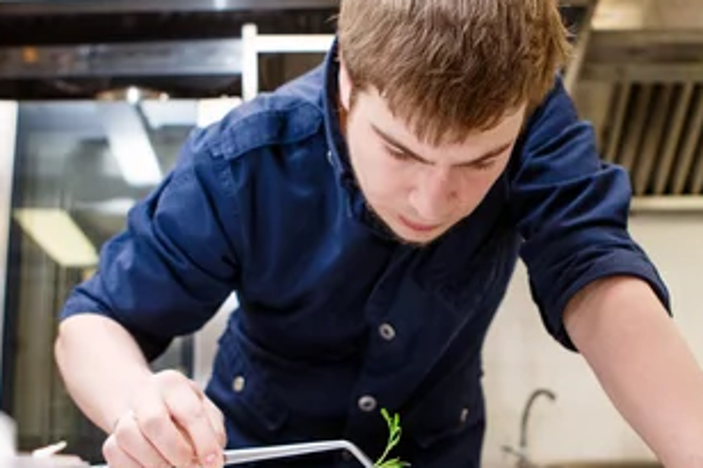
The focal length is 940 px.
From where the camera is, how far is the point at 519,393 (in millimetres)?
2811

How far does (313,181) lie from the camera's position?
3.86ft

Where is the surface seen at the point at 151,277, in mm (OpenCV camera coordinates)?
(-248, 54, 1165)

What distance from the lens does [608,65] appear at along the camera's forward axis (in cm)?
249

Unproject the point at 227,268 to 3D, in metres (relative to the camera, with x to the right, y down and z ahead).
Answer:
(-0.16, 0.04, 1.21)

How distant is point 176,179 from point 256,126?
124 mm

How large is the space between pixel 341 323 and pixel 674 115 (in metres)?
1.82

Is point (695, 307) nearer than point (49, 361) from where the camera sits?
No

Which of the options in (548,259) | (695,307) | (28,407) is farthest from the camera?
(695,307)

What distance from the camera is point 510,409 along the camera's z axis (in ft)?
9.17

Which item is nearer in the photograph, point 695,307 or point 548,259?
point 548,259

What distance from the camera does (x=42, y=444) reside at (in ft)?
6.60

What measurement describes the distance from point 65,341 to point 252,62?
114 cm

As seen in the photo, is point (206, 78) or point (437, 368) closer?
point (437, 368)

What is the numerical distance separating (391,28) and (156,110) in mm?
1306

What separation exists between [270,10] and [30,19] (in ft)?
1.98

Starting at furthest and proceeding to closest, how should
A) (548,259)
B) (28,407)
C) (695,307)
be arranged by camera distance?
(695,307), (28,407), (548,259)

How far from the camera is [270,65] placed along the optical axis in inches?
90.0

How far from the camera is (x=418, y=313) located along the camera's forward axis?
1165mm

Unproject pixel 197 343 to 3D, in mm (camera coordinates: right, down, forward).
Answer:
(-333, 238, 2024)

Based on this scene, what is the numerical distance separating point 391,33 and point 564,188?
1.07 ft

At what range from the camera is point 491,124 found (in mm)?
906

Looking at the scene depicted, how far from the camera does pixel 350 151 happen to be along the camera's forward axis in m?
1.06
